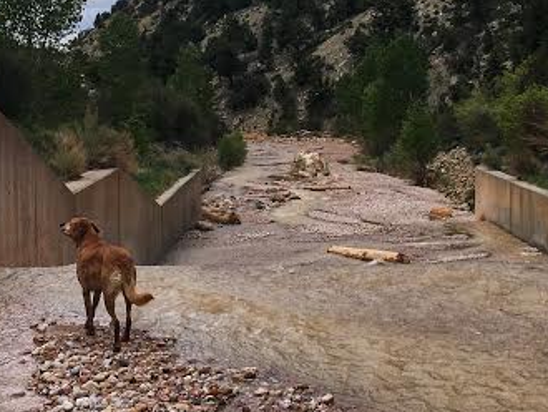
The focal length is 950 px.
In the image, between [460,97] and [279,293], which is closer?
[279,293]

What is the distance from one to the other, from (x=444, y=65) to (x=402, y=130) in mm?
22161

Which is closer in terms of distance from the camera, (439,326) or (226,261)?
(439,326)

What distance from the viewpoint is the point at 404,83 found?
43.8 metres

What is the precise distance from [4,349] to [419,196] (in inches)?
964

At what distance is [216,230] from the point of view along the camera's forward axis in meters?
23.1

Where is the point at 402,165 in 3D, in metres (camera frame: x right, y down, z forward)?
(5.01, -1.60, 37.01)

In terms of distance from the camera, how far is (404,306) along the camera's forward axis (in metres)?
8.50

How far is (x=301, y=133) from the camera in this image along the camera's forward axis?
65.8 metres

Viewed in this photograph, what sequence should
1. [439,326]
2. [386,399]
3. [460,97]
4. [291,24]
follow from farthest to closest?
[291,24] → [460,97] → [439,326] → [386,399]

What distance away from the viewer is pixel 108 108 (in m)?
28.8

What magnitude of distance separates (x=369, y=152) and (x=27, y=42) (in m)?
24.9

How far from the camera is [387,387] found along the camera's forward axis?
18.2 feet

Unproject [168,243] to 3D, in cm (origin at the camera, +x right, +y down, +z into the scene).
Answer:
(-218, 75, 2010)

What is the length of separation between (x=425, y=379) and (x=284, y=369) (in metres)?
0.83

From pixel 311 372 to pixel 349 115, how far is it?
170ft

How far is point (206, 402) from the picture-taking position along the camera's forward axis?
16.7 ft

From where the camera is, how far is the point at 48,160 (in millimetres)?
14924

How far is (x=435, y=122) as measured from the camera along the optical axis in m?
38.2

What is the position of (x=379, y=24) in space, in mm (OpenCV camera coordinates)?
(7232, -12437, 64256)

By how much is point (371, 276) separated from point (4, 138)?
4.12m

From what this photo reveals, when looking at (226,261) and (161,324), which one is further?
(226,261)

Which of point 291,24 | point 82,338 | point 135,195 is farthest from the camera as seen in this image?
point 291,24
